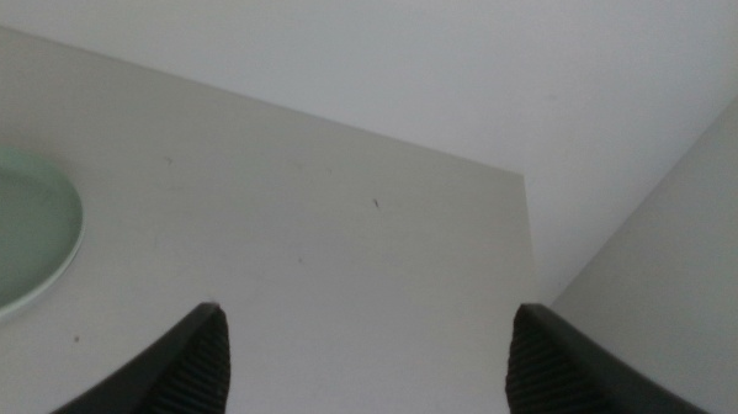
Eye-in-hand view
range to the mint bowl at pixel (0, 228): 17.6 inches
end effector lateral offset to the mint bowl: 11.1 inches to the left
